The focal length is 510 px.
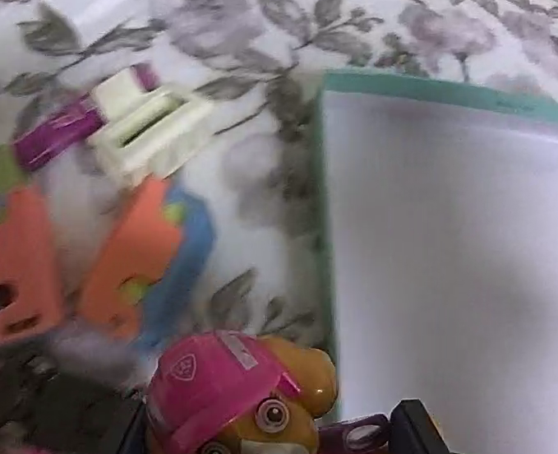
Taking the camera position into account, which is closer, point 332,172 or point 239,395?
point 239,395

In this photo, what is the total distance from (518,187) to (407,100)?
0.079 m

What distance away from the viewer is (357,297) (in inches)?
8.69

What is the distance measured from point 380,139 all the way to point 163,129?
0.367ft

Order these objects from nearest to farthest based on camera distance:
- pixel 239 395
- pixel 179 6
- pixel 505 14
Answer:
pixel 239 395, pixel 179 6, pixel 505 14

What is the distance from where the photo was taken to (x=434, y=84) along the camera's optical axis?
245 millimetres

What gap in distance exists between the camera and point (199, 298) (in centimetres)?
21.5

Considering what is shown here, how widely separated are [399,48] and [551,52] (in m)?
0.130

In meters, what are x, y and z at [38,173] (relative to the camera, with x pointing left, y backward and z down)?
(0.118, -0.229, -0.028)

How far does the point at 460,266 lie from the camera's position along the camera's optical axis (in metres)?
0.233

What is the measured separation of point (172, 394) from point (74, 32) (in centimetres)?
22.6

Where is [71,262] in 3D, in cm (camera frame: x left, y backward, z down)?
(9.4, -21.4, 1.5)

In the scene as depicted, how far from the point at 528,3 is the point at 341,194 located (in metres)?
0.257

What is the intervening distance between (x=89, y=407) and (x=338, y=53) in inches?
9.02

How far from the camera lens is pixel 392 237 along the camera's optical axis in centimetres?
23.5

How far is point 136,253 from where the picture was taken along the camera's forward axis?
19.9cm

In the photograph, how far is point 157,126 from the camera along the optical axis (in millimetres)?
213

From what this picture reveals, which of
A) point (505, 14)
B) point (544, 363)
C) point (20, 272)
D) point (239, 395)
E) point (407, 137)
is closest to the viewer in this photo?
point (239, 395)

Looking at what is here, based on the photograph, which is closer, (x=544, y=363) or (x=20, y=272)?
(x=20, y=272)

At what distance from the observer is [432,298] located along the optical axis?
0.738 ft

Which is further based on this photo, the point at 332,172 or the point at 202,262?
the point at 332,172

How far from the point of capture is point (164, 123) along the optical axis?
0.214 meters

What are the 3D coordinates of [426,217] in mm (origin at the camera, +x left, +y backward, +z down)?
(-72, -242, -5)
